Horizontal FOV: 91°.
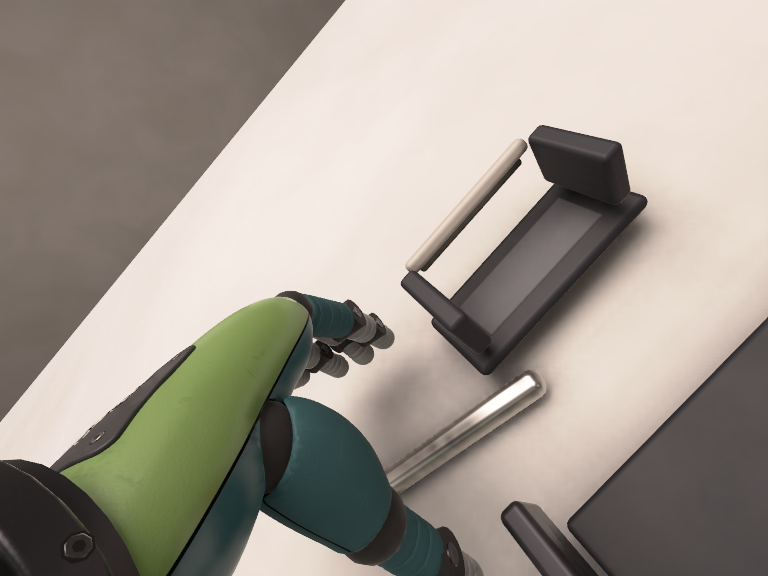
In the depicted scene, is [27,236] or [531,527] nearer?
[531,527]

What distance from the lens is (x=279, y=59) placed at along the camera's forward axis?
246.7cm

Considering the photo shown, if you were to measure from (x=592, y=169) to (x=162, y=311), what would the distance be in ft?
1.797

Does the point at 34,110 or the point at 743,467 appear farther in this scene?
the point at 34,110

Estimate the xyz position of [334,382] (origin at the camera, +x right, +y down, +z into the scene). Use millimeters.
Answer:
(-36, 69, 274)

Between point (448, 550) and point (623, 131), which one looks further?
point (623, 131)

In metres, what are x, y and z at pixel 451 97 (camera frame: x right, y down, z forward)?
(0.063, -0.178, 0.352)

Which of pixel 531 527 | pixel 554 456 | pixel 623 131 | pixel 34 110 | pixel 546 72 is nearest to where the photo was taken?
pixel 531 527

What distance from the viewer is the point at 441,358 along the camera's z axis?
231 mm

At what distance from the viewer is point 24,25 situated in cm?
186.6

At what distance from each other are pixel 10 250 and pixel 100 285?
49.3 centimetres

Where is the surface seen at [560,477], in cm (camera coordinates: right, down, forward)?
(7.9, 8.5, 16.8)

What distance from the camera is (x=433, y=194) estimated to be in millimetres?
305

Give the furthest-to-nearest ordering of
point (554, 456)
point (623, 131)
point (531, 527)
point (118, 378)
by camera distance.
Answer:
1. point (118, 378)
2. point (623, 131)
3. point (554, 456)
4. point (531, 527)

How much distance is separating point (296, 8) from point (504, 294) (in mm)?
2870

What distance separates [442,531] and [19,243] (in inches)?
122.99

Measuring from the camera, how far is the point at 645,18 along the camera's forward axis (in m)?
0.259

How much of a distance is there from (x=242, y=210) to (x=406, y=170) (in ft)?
0.932

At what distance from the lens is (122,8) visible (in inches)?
78.81

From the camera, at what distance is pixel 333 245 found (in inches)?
13.97

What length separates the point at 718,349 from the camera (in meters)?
0.156

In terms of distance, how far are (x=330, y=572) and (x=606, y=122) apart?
1.039 ft

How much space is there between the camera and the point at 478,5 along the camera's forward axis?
1.311ft
